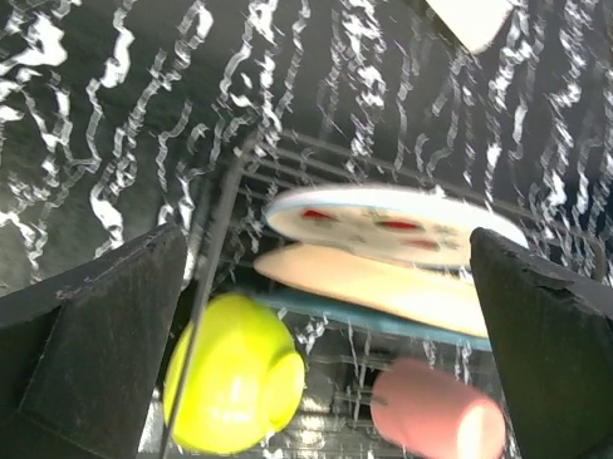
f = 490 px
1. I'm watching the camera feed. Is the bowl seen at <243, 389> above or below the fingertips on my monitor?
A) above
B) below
B) below
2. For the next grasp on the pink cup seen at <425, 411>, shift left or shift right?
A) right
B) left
A) right
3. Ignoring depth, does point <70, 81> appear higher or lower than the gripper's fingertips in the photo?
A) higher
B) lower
A) higher
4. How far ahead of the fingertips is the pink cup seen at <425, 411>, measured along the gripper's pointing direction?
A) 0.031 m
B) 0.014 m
A) 0.031 m
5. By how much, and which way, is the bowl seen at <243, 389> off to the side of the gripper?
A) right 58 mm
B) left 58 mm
B) left 58 mm
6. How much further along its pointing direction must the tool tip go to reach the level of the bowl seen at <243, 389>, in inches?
0.6 in.
